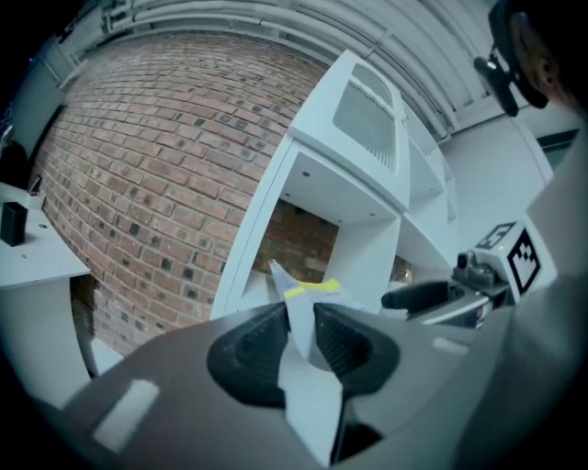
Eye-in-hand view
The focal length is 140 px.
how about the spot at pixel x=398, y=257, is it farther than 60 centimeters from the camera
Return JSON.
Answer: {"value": true}
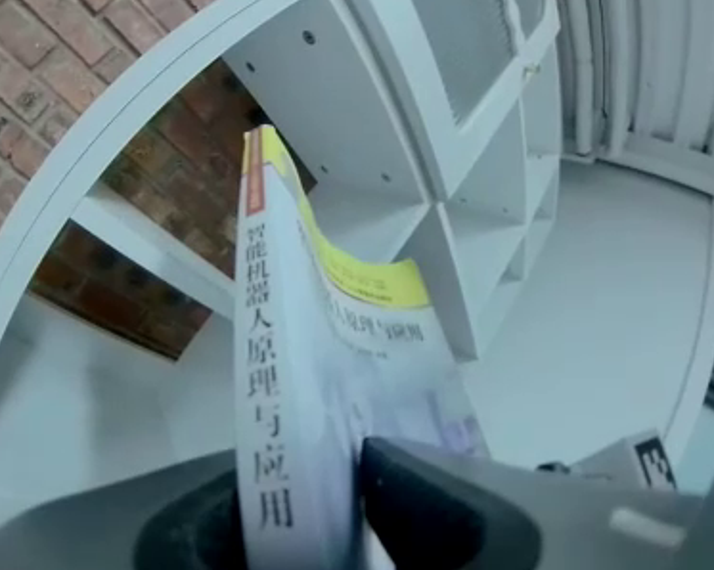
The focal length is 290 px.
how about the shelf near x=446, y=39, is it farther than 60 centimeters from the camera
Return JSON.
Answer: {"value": false}
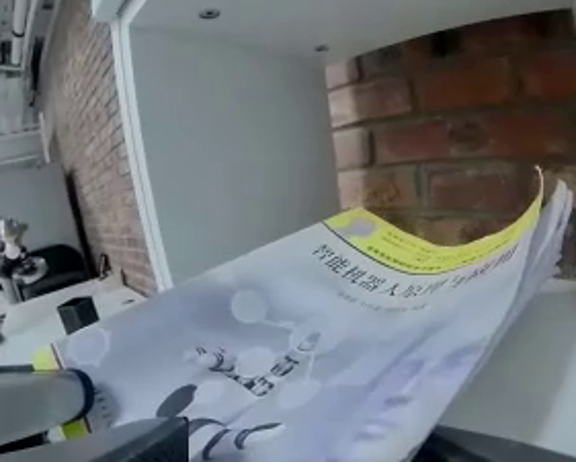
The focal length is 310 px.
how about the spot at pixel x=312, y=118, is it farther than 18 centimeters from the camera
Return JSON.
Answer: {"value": true}
